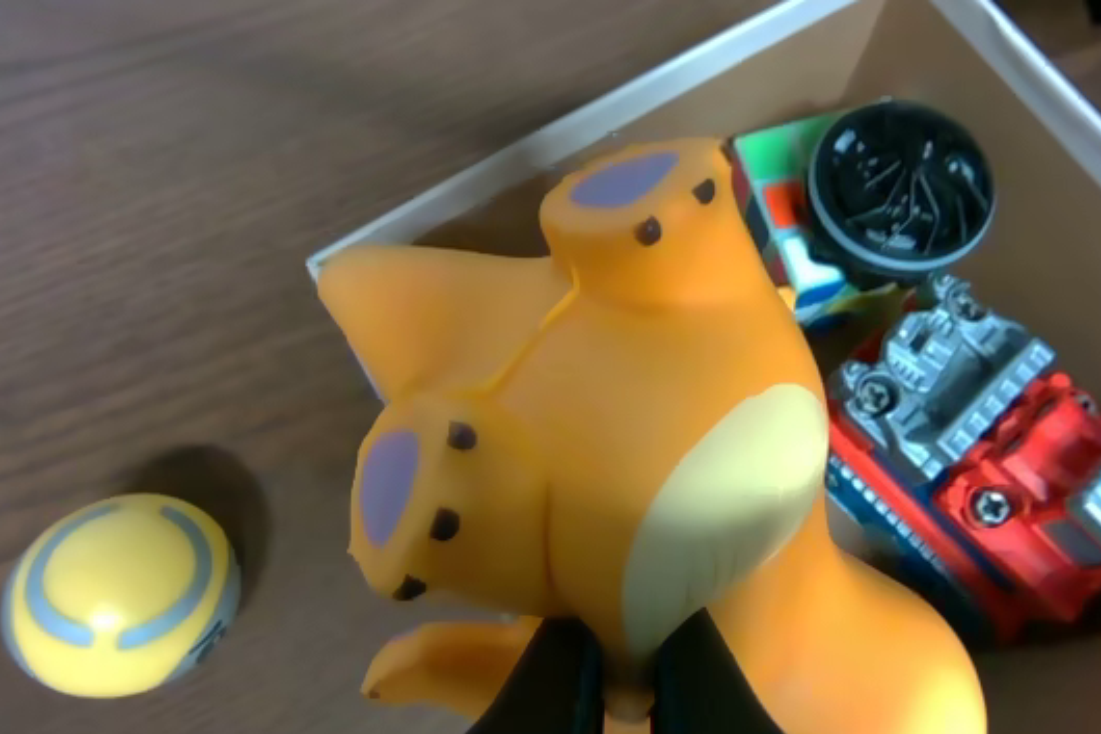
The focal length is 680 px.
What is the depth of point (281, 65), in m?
0.295
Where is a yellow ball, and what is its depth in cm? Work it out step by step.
Position in the image: (119, 593)
Opposite edges: (77, 512), (163, 685)
Span in pixels = √((163 − 77)² + (685 − 512)²) = 193 px
Real span ≈ 5.6 cm
Distance from the camera = focal length × real span / span in pixels = 680 × 5.6 / 193 = 19.7 cm
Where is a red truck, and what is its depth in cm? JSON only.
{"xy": [1029, 450], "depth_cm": 18.1}
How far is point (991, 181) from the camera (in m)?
0.185
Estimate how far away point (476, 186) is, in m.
0.166
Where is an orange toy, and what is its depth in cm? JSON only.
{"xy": [613, 416], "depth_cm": 7.7}
